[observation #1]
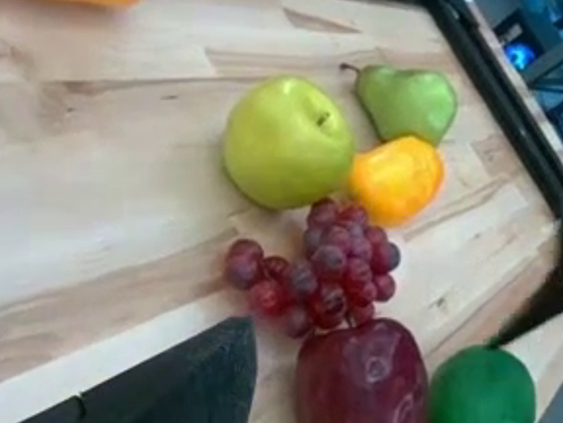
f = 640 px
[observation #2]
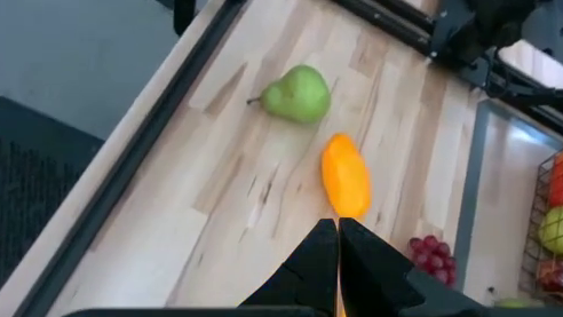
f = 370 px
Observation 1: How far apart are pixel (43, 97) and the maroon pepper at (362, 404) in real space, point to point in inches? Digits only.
8.5
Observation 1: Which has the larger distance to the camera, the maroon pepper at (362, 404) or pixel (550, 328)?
pixel (550, 328)
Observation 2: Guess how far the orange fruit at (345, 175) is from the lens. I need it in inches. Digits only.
17.9
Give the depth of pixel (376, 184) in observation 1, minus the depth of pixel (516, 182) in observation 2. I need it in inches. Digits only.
-6.4
